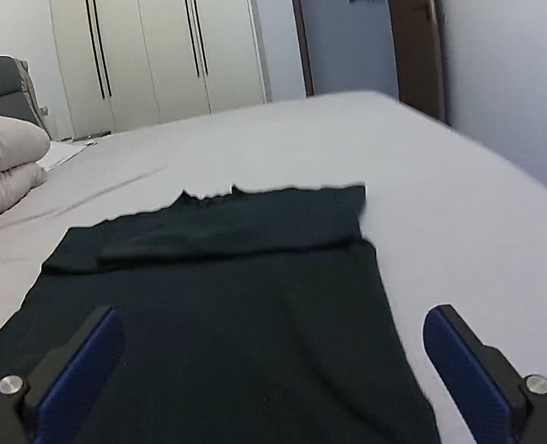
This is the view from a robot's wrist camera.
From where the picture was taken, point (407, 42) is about 2.7 m away.
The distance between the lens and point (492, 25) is 1.6 m.
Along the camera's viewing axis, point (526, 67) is 1.4 m out.
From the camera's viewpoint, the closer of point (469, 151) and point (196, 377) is point (196, 377).
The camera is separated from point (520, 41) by 1.4 m.
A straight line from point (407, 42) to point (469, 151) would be 2.6 m long.
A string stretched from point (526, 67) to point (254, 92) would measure 1.9 m.
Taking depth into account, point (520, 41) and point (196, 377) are 2.0 m apart.
